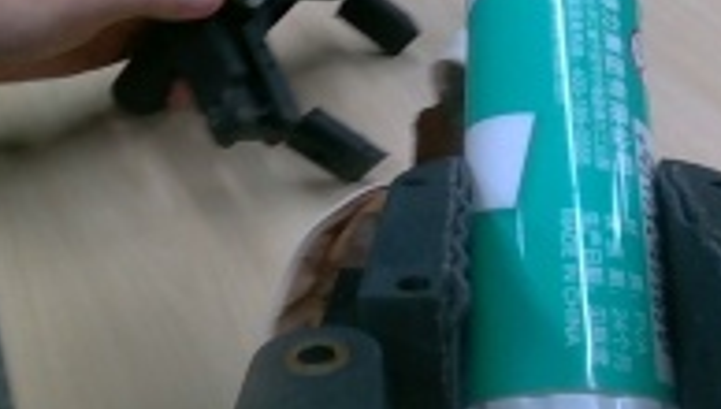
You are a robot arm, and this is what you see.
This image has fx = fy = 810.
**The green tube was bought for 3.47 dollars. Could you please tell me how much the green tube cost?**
3.47 dollars

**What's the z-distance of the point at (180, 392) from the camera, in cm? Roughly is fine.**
32 cm

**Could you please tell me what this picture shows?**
A green and white tube with printed text sits between dark gripper jaws above a pale wooden-looking surface, while a hand holds a black object nearby.

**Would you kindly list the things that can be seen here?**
A green and white tube, dark gripper jaws, a hand, a black object, a partly hidden brown and white item and a pale surface.

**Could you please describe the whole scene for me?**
The view looks down at a pale, wood-like surface, with a green and white printed tube between the dark jaws of a gripper. At the upper left, a person's hand holds a black object with blocky ends. Something brown with a white edge is partly hidden behind the gripper.

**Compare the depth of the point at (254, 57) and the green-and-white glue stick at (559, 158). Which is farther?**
the point at (254, 57)

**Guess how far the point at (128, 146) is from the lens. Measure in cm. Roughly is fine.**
42 cm

